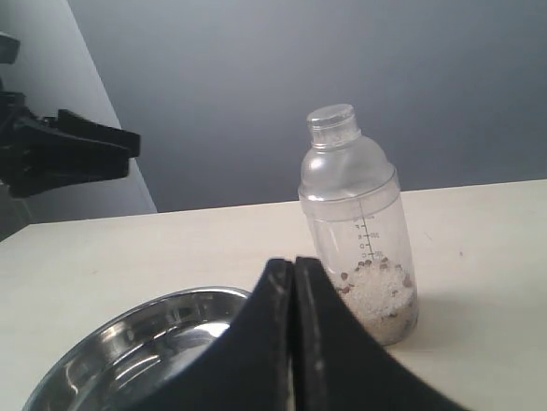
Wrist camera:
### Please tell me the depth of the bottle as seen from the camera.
By my estimate, the bottle is 32.2 cm from the camera.

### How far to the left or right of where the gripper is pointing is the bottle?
Measured sideways from the fingers, the position of the bottle is 3.9 cm right.

